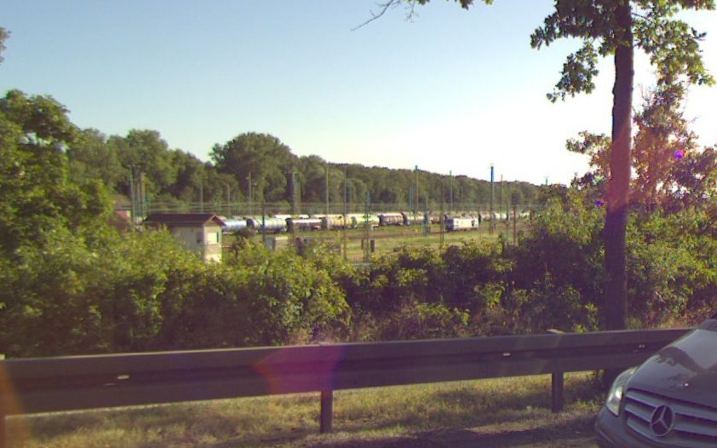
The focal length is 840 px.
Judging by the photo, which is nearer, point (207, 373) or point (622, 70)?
point (207, 373)

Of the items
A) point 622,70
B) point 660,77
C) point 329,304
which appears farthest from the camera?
point 660,77

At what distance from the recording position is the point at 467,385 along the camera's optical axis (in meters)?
7.74

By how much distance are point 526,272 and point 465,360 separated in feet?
21.6

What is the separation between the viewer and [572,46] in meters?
8.20

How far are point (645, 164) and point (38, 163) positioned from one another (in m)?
10.4

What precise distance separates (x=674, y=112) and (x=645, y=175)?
129 cm

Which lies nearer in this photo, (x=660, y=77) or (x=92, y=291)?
(x=92, y=291)

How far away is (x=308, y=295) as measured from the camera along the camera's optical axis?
34.2 feet

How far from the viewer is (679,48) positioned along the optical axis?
25.4 feet

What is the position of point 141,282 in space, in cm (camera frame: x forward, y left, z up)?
(944, 223, -60)

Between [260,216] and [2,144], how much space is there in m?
63.6

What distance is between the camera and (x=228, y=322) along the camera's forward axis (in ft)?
32.2

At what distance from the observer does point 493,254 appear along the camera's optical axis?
12.0 m

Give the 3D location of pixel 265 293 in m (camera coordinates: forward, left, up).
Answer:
(9.75, 0.99, -0.76)

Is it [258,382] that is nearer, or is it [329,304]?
[258,382]

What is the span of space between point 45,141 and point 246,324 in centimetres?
659

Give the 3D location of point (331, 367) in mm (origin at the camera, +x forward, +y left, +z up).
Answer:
(5768, 162, -930)

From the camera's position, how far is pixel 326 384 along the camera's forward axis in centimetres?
583

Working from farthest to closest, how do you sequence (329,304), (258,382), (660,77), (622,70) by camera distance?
1. (660,77)
2. (329,304)
3. (622,70)
4. (258,382)

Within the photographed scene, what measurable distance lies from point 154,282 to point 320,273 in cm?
209

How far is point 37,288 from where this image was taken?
9563mm

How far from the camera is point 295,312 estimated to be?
10345mm
